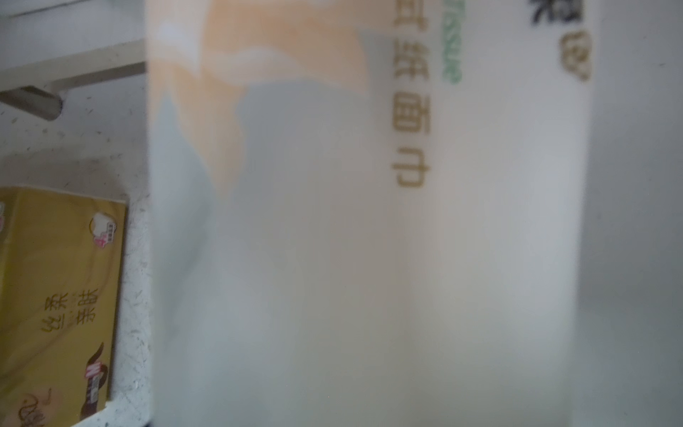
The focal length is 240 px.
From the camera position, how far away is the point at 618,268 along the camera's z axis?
0.545 feet

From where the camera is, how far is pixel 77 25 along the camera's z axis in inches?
6.69

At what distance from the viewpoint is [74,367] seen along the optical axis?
0.592ft

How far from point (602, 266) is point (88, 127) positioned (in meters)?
0.462

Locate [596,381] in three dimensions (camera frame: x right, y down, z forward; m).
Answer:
(0.165, 0.107, 0.157)

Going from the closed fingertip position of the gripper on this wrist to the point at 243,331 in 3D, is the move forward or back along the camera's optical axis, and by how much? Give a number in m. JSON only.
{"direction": "back", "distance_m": 0.043}

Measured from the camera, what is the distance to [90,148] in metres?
0.238

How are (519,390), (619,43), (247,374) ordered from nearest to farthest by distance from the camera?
(247,374), (519,390), (619,43)

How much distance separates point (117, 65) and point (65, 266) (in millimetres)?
144

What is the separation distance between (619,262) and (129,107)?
1.426 feet

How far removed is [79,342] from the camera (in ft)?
0.601

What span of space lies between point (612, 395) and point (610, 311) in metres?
0.049

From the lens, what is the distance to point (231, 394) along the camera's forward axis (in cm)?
7.1

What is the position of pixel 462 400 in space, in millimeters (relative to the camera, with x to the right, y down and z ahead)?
(38, 59, 79)

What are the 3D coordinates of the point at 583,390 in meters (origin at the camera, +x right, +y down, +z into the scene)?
(0.157, 0.112, 0.158)

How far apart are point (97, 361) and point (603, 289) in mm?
386

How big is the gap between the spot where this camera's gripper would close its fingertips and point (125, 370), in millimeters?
227

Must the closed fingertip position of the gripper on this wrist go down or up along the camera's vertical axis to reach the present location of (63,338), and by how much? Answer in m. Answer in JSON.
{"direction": "down", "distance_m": 0.038}

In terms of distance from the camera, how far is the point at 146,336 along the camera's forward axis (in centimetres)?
20.3

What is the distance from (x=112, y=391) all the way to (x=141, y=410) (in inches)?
1.23

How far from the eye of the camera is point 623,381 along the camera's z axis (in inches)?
6.13

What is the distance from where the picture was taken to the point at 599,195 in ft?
0.574

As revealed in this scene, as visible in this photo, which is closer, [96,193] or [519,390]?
[519,390]

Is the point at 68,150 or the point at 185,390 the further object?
the point at 68,150

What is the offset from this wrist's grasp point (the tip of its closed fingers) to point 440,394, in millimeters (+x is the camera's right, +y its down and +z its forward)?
(22, -10, -39)

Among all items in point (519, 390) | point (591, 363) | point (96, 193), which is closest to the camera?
point (519, 390)
